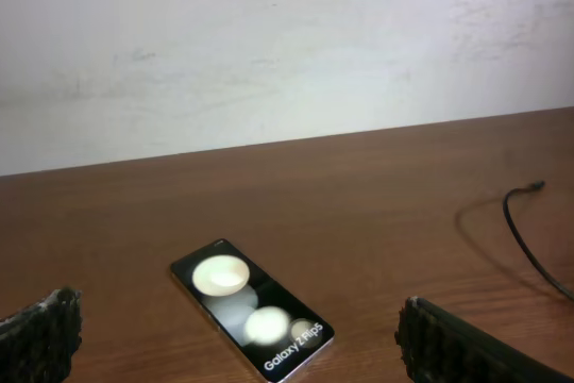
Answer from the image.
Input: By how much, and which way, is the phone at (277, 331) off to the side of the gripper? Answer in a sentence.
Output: In the left-right direction, the phone is displaced from the claw by 0.027 m right.
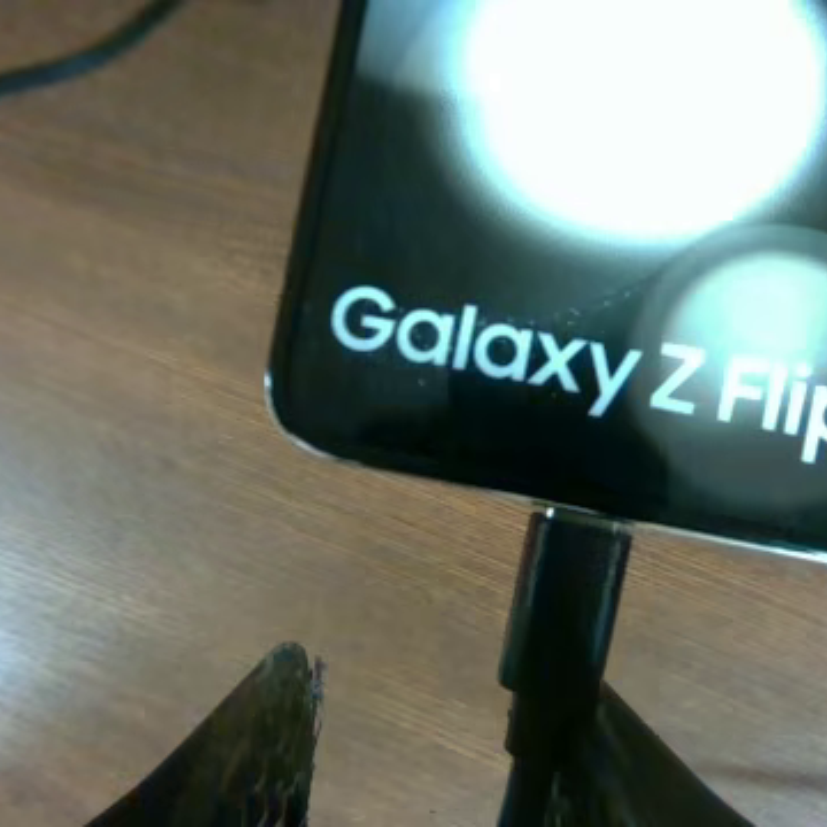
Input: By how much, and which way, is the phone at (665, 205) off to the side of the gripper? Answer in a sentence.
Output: In the left-right direction, the phone is displaced from the claw by 0.024 m right.
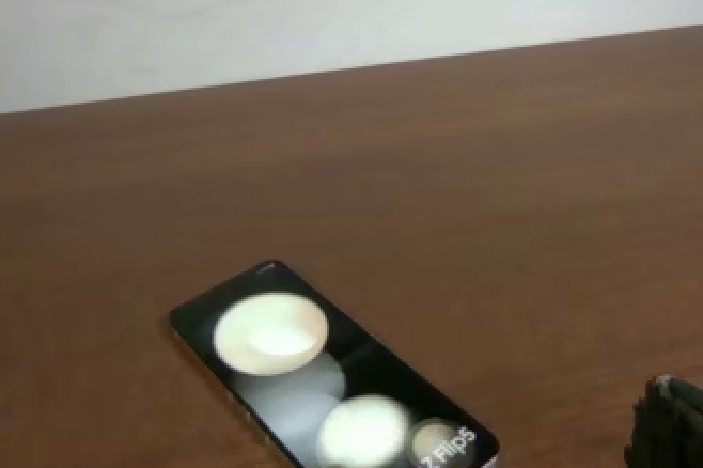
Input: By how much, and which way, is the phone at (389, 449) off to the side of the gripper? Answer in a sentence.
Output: In the left-right direction, the phone is displaced from the claw by 0.027 m right.
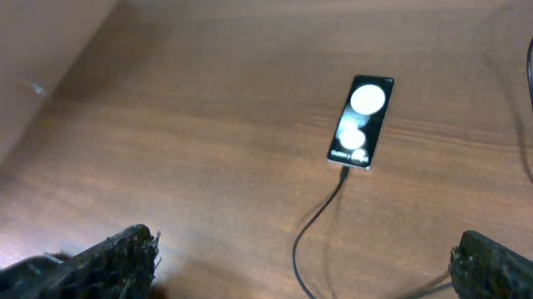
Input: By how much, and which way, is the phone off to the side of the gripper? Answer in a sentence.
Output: In the left-right direction, the phone is displaced from the claw by 0.081 m right.
